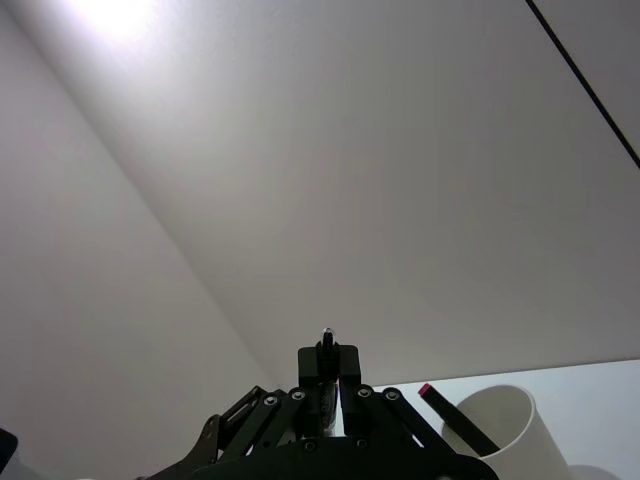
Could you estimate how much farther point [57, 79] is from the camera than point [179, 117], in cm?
15.1 cm more distance.

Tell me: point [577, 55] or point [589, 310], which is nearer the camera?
I'd say point [577, 55].

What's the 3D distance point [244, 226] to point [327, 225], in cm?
Around 21.6 cm.

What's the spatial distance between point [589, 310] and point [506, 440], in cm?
Roughly 19.4 cm in a straight line.

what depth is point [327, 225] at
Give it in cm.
65.6 cm from the camera.

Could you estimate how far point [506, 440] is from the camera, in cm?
That's 37.3 cm.

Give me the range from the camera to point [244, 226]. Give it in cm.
Point [244, 226] sits about 79.7 cm away.

